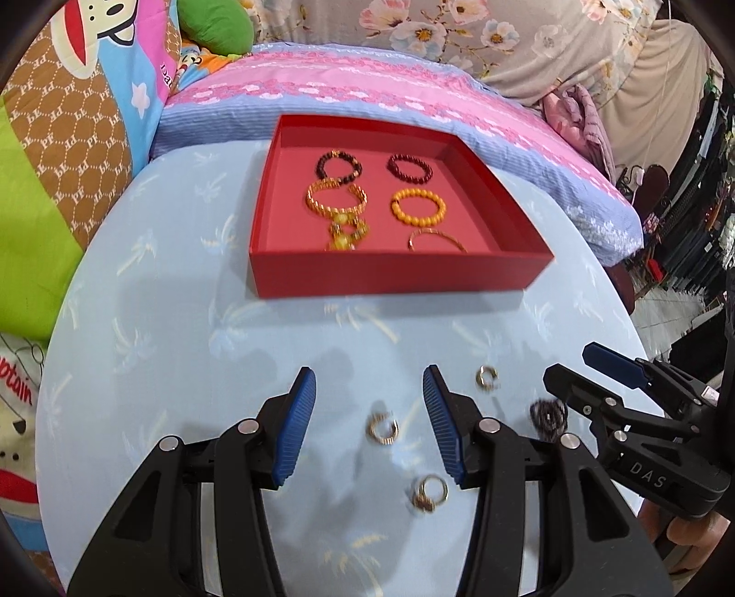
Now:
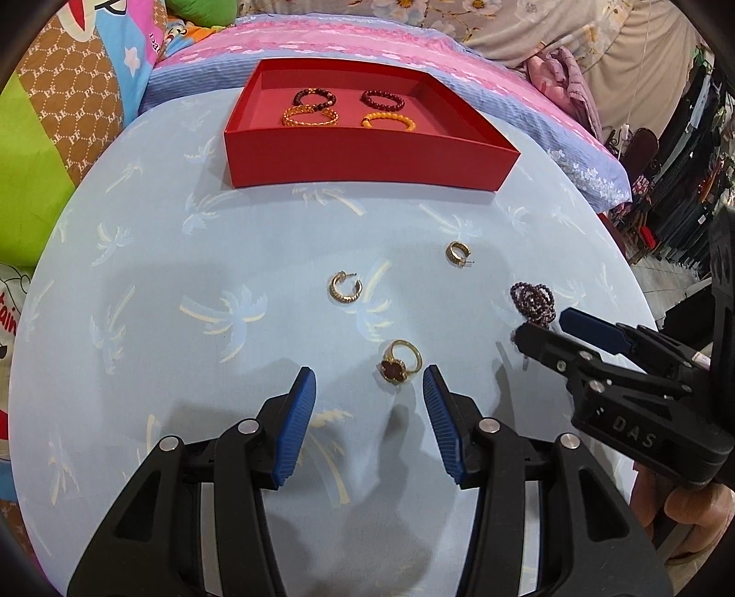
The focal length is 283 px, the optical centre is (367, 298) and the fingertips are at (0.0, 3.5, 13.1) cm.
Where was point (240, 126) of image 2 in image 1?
[264, 230]
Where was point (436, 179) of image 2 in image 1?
[469, 288]
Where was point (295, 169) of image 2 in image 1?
[325, 284]
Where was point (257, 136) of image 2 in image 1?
[286, 257]
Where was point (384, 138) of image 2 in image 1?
[421, 260]
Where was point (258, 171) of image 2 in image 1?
[286, 285]
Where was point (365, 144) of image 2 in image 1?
[400, 265]
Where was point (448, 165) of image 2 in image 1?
[483, 276]
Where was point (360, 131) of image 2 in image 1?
[396, 256]
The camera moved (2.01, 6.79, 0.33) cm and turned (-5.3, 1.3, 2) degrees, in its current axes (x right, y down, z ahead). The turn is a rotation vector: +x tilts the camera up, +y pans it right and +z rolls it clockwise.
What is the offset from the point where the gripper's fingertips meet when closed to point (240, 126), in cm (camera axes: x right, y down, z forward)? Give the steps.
In image 1: (264, 230)
Lens distortion: too large to triangulate
Depth by eye ≈ 18.8 cm
Right of the camera ≈ -10.6 cm
Down from the camera ≈ -14.4 cm
From the fingertips = (right, down, depth) - fingertips = (-10.6, -14.4, 18.8) - (0.0, 3.5, 13.1) = (-10.6, -17.9, 5.7) cm
Is that point where the fingertips would close? no
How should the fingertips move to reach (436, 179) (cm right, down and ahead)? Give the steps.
In image 1: (469, 288)
Lens distortion: too large to triangulate
Depth by eye ≈ 21.9 cm
Right of the camera ≈ 5.8 cm
Down from the camera ≈ -10.0 cm
From the fingertips = (right, down, depth) - fingertips = (5.8, -10.0, 21.9) - (0.0, 3.5, 13.1) = (5.8, -13.5, 8.8) cm
Is that point where the fingertips would close? no
